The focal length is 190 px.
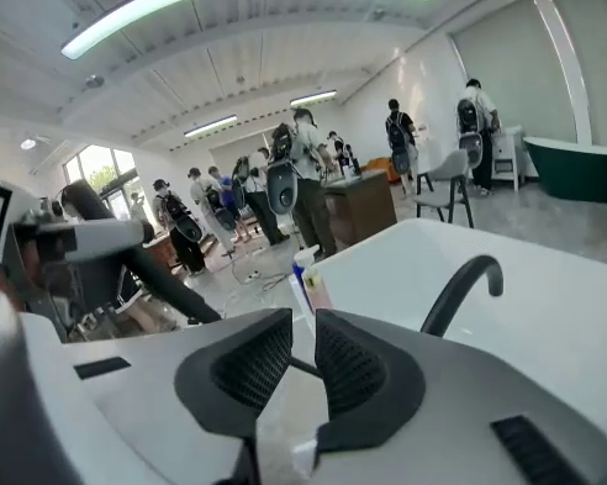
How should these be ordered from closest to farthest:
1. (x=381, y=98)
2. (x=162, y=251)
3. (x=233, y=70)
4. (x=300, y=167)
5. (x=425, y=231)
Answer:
1. (x=425, y=231)
2. (x=300, y=167)
3. (x=233, y=70)
4. (x=162, y=251)
5. (x=381, y=98)

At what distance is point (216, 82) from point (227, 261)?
10.259 feet

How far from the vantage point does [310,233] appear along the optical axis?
1.988 m

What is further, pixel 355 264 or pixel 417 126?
pixel 417 126

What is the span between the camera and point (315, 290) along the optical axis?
395 mm

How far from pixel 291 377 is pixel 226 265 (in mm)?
2274

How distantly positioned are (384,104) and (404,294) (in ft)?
15.632

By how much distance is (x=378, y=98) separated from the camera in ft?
12.030

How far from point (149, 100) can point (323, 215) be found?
10.922ft

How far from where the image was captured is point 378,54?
262.0cm

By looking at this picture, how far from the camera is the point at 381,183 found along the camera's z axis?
61.06 inches

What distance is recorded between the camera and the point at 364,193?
1.536 meters

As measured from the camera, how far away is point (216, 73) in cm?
209.1

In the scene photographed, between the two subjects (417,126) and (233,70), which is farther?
(417,126)

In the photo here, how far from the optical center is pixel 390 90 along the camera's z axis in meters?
3.241

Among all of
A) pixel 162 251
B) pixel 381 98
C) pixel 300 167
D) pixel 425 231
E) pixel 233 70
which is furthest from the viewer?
pixel 381 98

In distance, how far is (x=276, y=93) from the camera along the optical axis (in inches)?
124.73

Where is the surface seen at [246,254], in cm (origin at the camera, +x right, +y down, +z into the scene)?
(-95.6, 21.7, 306.1)

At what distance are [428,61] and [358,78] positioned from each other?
68.49 inches

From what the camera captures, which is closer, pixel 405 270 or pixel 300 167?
pixel 405 270

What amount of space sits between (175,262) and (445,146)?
583.2cm

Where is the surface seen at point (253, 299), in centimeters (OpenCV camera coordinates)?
(-49.1, 56.9, 180.9)

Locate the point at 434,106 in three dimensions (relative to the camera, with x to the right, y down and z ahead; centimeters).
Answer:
(255.7, -252.4, 256.9)
